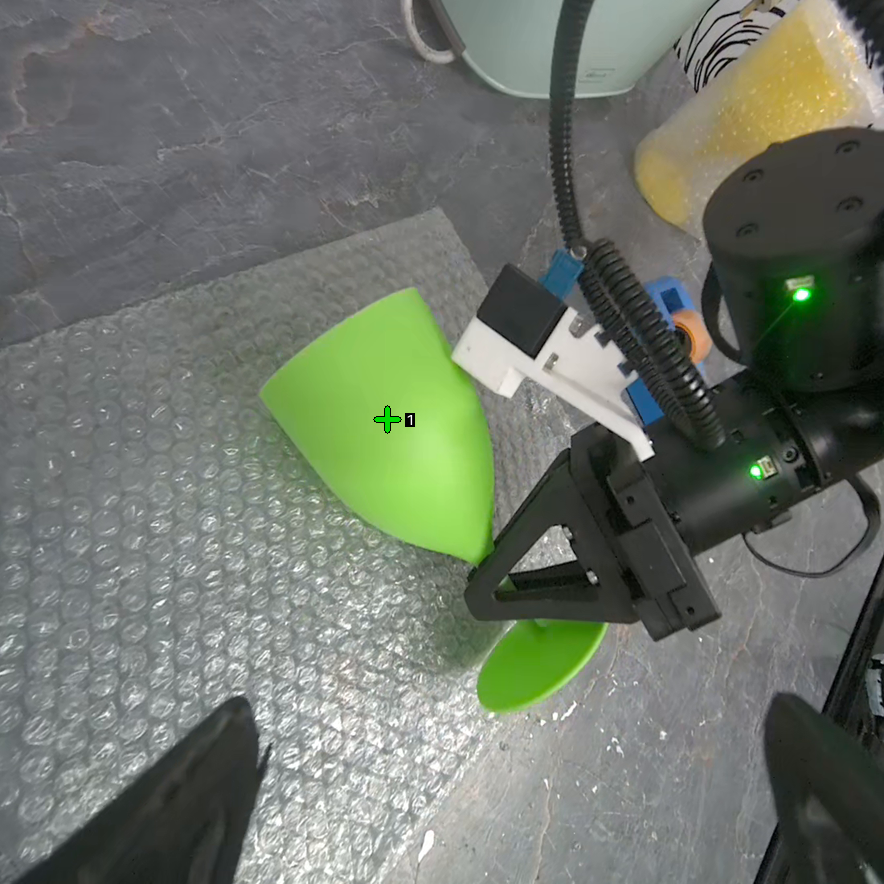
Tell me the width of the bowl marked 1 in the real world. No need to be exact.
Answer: The bowl marked 1 has a width of 7 centimeters.
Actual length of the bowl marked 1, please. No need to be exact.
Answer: From one end to the other, the bowl marked 1 is roughly 11 centimeters.
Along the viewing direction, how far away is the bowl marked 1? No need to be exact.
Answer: The bowl marked 1 is at a depth of 20 centimeters.
